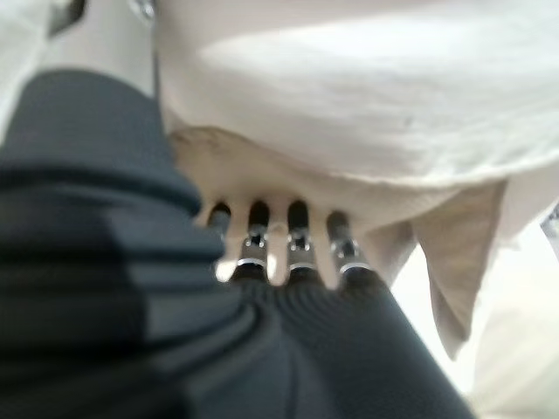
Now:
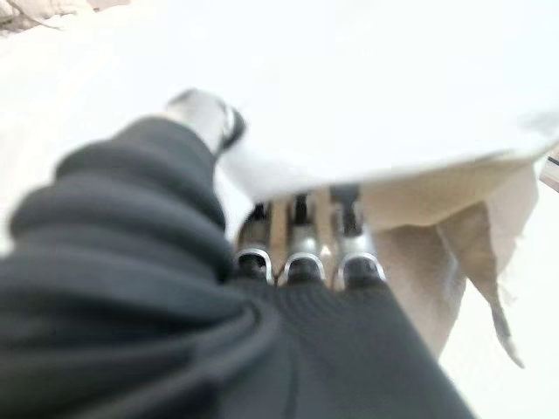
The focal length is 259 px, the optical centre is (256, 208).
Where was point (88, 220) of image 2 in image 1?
moved
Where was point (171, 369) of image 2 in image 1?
on the gripper
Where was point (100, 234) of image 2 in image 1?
moved
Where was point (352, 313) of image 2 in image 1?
on the gripper
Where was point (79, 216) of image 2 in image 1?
moved
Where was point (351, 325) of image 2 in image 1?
on the gripper
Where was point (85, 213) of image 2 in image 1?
moved
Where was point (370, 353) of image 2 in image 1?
on the gripper
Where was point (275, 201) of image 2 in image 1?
moved
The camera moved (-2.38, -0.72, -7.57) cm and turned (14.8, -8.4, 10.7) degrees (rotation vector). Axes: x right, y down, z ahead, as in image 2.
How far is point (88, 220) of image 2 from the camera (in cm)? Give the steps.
Same point in image 1: it moved, so can't triangulate
Depth ≈ 4.6 cm
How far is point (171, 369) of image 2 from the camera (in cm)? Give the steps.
Same point in image 1: it moves with the camera, so can't triangulate
Depth ≈ 4.4 cm
